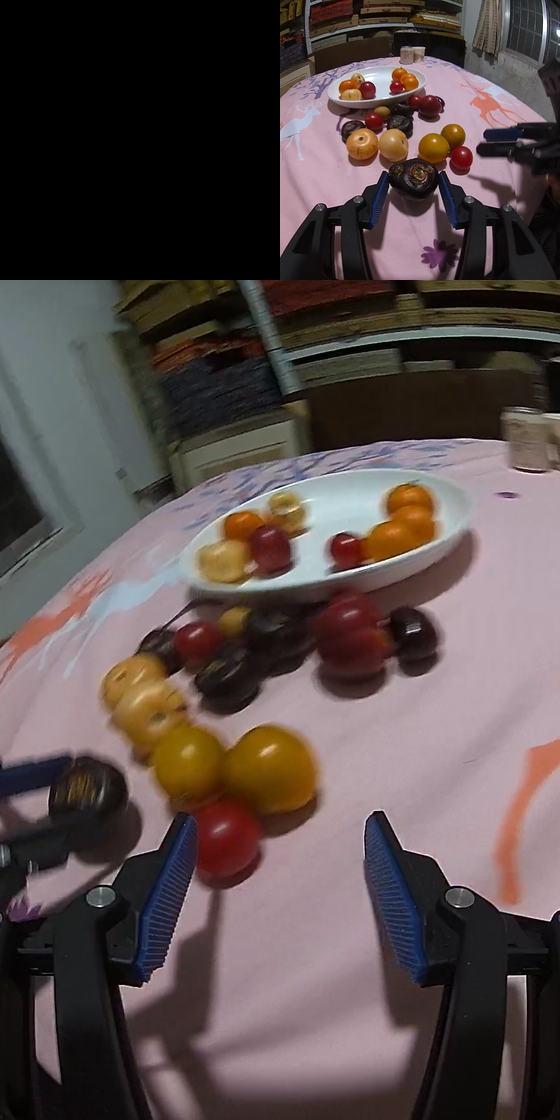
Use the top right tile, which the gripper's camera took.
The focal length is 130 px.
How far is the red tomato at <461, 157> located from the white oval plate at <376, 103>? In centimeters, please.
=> About 16.8 centimeters
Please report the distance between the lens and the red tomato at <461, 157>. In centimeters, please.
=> About 15.3 centimeters
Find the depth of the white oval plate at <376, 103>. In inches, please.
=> About 8.7 inches
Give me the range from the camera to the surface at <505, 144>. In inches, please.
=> About 4.5 inches
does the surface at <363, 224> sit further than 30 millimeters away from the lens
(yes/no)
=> Yes
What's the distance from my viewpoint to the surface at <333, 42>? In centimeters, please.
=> About 86.9 centimeters
